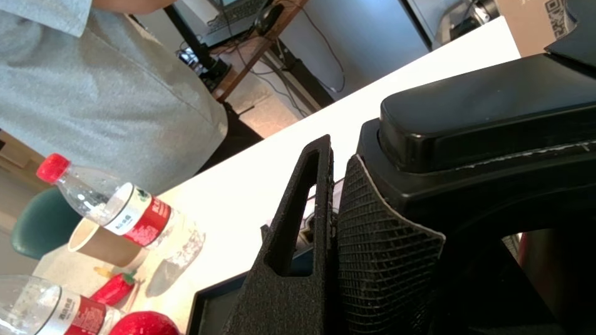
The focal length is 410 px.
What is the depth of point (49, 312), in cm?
43.8
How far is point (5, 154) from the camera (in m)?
2.02
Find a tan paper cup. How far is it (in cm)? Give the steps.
Position in the image: (94, 241)
Edge pixels: (73, 232), (138, 265)
Size in pixels = √((138 − 73)² + (265 − 232)²) = 73 px
Actual size ≈ 10.9 cm
Depth = focal length × actual size / size in pixels = 410 × 10.9 / 73 = 61.2 cm
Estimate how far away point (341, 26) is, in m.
1.72
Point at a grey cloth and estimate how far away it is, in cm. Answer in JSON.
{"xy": [52, 64], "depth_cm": 70.5}
